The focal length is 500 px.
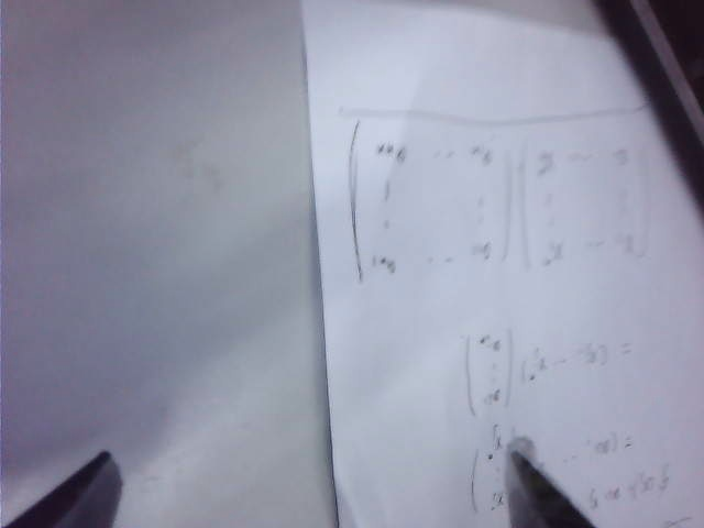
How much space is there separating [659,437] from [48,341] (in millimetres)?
249

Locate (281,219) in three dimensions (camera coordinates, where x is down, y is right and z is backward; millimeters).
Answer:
(-13, -23, -152)

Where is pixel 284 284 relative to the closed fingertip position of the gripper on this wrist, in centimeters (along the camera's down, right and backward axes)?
(-3.0, -1.4, -5.7)

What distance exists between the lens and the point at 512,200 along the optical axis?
0.623ft

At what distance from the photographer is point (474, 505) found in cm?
18.7

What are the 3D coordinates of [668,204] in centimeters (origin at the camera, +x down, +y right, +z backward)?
(-2.7, 14.1, -22.9)

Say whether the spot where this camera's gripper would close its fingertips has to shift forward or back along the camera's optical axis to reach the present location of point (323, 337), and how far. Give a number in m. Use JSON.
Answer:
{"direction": "forward", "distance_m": 0.063}

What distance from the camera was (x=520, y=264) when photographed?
0.193m

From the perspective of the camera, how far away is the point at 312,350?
157 millimetres

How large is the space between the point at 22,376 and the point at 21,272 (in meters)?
0.026

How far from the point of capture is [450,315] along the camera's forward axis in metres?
0.179

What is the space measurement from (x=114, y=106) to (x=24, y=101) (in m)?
0.020

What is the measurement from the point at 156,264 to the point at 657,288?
21.1 cm

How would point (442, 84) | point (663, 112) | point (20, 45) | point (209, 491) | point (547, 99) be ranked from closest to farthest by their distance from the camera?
1. point (20, 45)
2. point (209, 491)
3. point (442, 84)
4. point (547, 99)
5. point (663, 112)

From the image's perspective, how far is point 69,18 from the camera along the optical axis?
12.7 centimetres

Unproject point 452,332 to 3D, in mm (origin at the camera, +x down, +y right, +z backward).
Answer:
(25, 34, -180)

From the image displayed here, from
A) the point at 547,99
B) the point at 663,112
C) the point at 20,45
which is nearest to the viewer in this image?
the point at 20,45

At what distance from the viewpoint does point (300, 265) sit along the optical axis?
0.155 m

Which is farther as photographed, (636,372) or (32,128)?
(636,372)

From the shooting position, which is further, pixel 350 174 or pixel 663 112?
pixel 663 112

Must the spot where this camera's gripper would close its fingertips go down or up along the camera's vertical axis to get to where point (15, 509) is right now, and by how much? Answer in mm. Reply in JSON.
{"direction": "down", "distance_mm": 25}

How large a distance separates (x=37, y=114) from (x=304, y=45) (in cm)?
7.5

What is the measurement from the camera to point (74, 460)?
0.427 feet

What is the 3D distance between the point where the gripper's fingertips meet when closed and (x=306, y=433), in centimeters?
6.4

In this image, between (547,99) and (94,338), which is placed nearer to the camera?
(94,338)

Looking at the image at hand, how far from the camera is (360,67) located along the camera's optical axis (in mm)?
161
